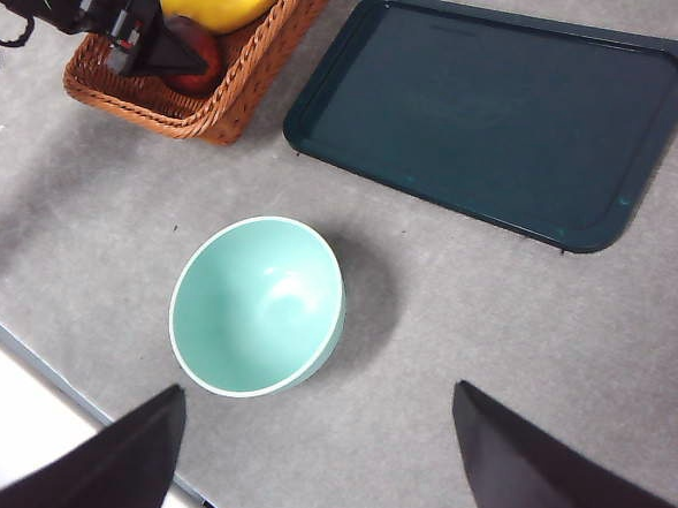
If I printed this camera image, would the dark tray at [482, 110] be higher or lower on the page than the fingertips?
Higher.

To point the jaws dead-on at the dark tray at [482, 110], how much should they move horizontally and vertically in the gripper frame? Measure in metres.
0.119m right; 0.047m up.

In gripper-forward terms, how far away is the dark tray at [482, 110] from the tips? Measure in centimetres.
Around 29.4cm.

